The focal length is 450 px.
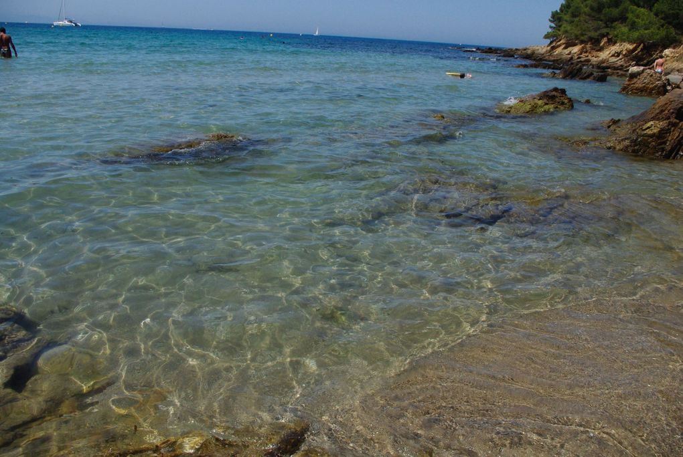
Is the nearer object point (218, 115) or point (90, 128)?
point (90, 128)

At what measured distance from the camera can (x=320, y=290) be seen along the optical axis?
5.28 meters

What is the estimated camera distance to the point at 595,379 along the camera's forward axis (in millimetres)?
3914

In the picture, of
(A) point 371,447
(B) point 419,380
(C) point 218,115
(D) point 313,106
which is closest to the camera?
(A) point 371,447

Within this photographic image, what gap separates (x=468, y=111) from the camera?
59.3 ft

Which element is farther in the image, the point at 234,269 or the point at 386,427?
the point at 234,269

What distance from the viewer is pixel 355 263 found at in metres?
5.88

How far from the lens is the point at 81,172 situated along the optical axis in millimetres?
8297

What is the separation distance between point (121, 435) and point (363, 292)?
282cm

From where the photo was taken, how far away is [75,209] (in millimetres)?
6961

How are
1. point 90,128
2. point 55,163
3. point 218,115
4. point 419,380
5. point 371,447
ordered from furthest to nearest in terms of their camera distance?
point 218,115 > point 90,128 > point 55,163 > point 419,380 > point 371,447

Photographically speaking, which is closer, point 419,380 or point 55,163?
point 419,380

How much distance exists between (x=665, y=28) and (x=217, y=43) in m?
51.8

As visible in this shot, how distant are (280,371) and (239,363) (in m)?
0.40

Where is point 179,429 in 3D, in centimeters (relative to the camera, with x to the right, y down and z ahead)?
(-121, 150, 338)

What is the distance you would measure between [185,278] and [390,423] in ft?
10.2

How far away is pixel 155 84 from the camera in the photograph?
1923 centimetres

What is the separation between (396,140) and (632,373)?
29.5 ft

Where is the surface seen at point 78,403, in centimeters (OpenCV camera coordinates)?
(-211, 140, 362)

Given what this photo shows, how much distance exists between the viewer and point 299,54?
47.0 metres

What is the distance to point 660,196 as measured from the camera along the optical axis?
884 cm

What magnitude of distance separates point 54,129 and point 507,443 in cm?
1188

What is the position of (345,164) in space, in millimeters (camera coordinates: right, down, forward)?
(94, -1373, 9773)
